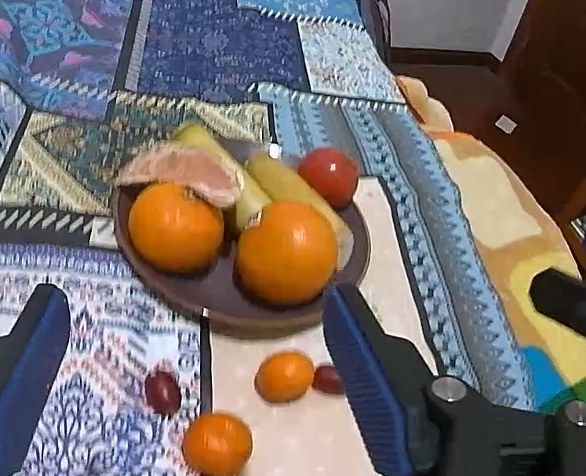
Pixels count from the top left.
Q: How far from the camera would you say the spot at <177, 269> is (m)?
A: Its depth is about 0.300 metres.
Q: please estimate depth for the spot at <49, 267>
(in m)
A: That's 0.288 metres.
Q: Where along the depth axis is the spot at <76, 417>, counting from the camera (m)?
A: The camera is 0.239 metres from the spot at <76, 417>.
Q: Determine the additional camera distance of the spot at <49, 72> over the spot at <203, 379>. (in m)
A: The spot at <49, 72> is 0.137 metres farther back.
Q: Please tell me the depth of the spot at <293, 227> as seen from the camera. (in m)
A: It's roughly 0.295 metres from the lens.
